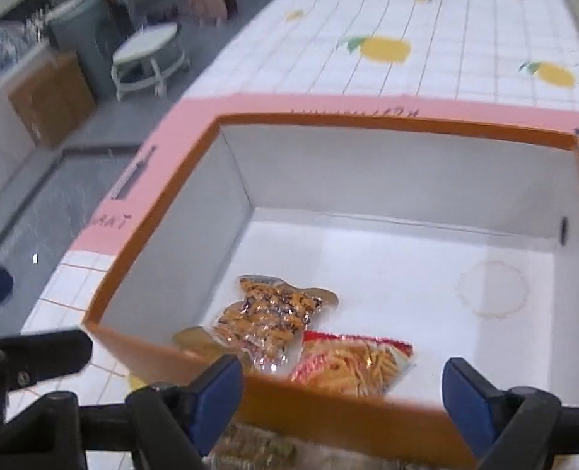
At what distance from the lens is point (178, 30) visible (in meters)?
1.544

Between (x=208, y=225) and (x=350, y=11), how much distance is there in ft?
1.833

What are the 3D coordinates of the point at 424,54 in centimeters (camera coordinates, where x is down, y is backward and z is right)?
(-25.6, -61.1, 18.4)

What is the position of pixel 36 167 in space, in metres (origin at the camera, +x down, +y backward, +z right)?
(-0.248, -1.519, -0.916)

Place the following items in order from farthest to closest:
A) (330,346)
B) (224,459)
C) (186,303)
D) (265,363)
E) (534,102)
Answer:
1. (534,102)
2. (186,303)
3. (265,363)
4. (330,346)
5. (224,459)

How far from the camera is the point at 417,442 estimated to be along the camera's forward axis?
0.226 metres

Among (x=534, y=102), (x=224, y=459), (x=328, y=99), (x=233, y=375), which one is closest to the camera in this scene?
(x=233, y=375)

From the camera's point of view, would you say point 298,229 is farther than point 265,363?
Yes

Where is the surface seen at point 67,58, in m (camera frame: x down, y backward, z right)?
(-0.646, -1.517, -0.826)

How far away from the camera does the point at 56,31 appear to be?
150.0 cm

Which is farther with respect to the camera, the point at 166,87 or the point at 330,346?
the point at 166,87

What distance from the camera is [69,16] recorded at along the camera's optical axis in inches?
57.43

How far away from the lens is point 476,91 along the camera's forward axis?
529 mm

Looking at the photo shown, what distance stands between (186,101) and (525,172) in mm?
499

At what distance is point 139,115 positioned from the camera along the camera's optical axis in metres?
1.521

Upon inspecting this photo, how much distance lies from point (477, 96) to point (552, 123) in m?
0.099

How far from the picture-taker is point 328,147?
0.376 metres

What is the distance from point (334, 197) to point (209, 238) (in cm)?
11.5

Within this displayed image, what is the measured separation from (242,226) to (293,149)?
0.331 ft

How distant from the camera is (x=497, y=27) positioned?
25.09 inches

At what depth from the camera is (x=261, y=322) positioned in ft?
1.157

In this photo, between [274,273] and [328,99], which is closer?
[274,273]

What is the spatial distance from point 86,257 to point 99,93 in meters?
1.400
